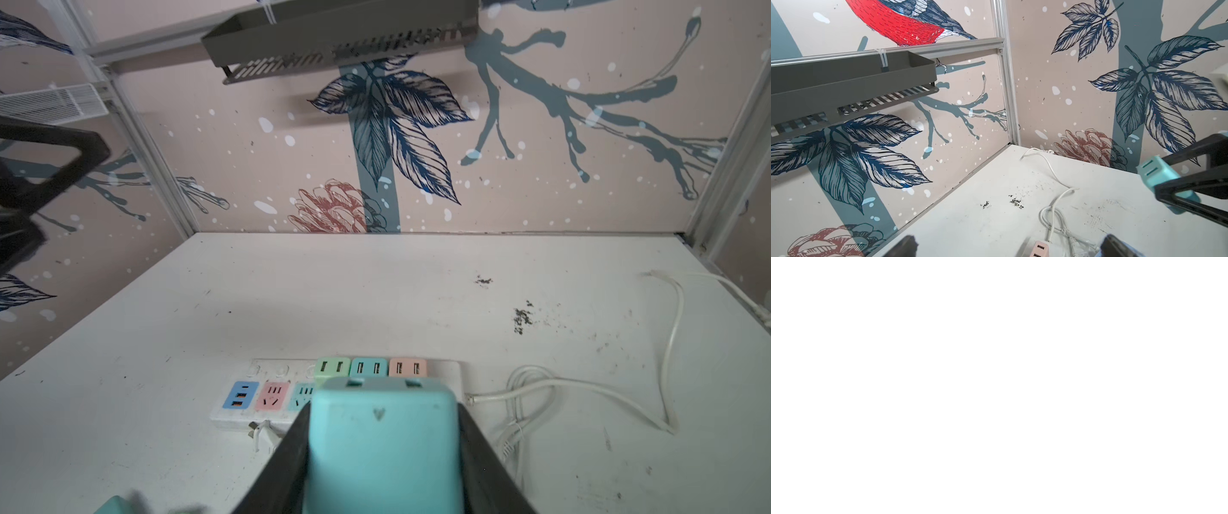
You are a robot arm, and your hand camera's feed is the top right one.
Where is the held plug near column 1157, row 173 left-right relative to the gripper fingers, and how far?

Right 15.4 cm

Report the distance the held plug near column 1157, row 173 lies ahead of the fingertips along the gripper's heading.

9.0 cm

